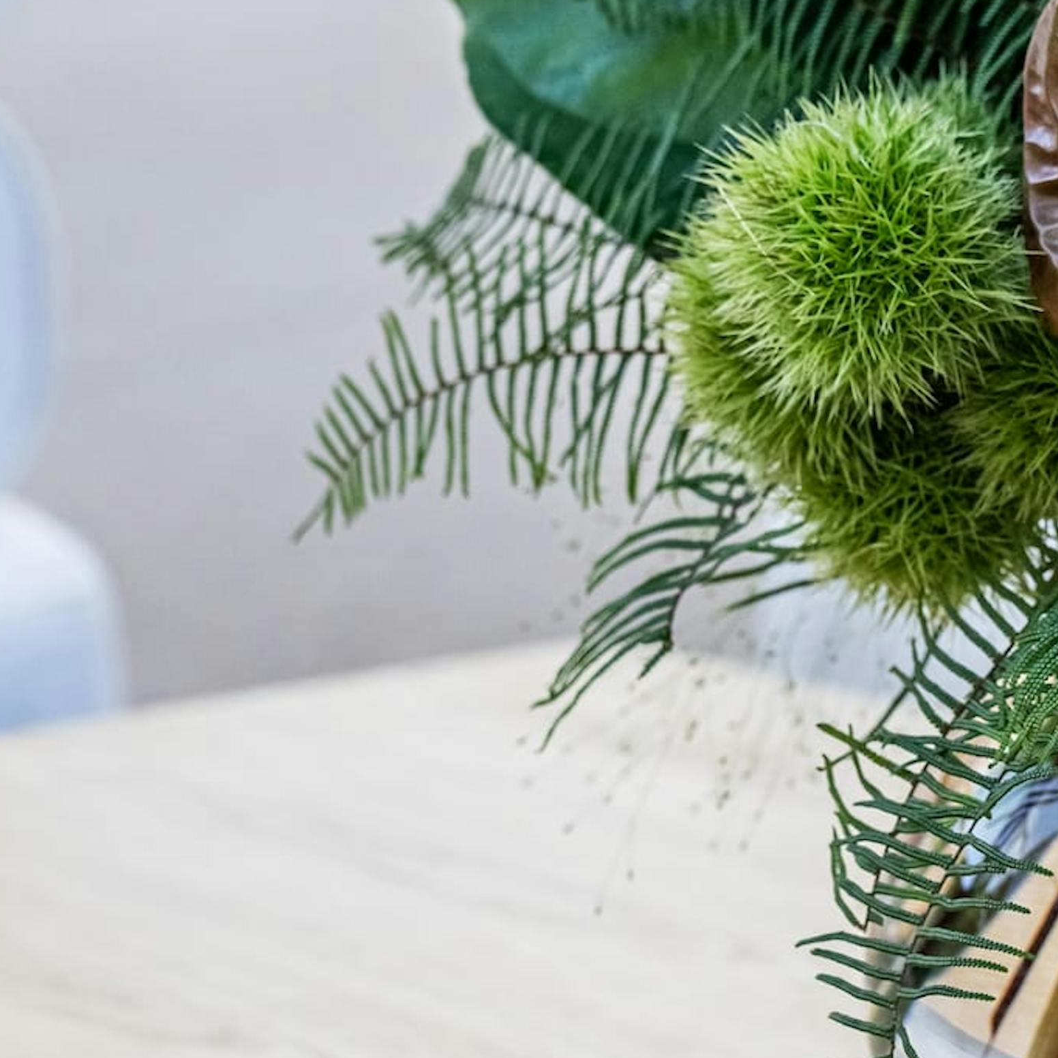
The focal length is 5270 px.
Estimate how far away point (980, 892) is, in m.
1.01
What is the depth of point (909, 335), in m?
0.94
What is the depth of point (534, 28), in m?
1.07
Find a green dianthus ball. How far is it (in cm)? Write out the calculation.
Location: (851, 262)
Opposite edges: (683, 373), (1005, 155)
Size in the image = sqrt((1005 - 683)^2 + (373 - 155)^2) = 389 px
Physical size ≈ 7.0 cm
Depth = focal length * physical size / size in the image = 5270 * 7.0 / 389 = 94.8 cm
